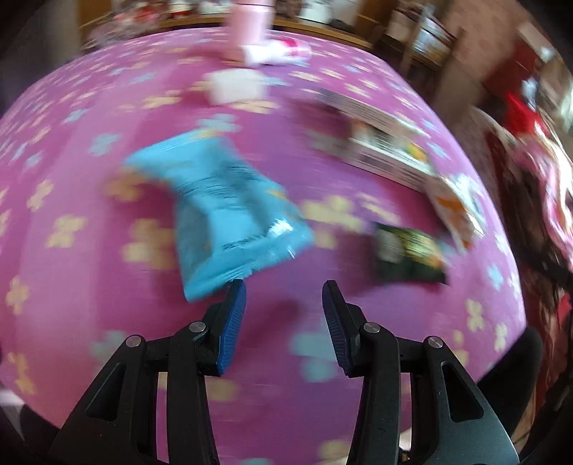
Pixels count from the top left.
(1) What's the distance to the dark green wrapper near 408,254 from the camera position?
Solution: 13.9 cm
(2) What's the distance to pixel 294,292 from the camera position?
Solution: 13.5 cm
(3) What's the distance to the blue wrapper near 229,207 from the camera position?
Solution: 12.4 cm
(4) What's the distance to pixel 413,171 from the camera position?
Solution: 18.5 cm
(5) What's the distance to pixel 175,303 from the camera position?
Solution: 11.6 cm
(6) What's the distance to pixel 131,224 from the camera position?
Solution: 13.1 cm
